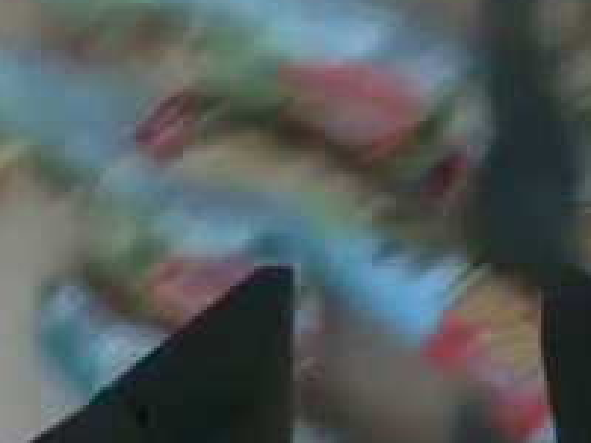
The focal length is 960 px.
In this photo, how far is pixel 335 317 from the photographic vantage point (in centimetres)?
24.6

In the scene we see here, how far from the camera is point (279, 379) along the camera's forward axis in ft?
0.297

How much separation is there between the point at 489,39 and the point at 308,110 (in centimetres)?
4.7

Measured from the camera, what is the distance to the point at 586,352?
0.294ft

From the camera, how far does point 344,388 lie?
25.5cm

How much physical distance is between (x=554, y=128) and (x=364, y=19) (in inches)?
2.03

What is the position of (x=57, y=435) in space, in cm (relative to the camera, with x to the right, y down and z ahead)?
(-1.7, 1.5, 7.0)

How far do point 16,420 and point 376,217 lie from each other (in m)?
0.149

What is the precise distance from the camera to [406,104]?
207 millimetres

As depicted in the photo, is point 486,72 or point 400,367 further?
point 400,367

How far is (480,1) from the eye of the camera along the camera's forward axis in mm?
223

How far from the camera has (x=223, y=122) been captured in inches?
8.90

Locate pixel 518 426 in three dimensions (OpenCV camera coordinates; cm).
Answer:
(4.7, 4.3, 20.6)

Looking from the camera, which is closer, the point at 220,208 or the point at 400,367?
the point at 220,208

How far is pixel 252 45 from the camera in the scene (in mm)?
220

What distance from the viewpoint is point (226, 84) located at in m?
0.225

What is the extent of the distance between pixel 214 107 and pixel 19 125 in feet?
0.185

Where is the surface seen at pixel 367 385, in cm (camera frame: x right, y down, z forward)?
(1.9, 4.2, 25.2)

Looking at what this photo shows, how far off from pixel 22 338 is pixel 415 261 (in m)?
0.140

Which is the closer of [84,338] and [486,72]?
[486,72]
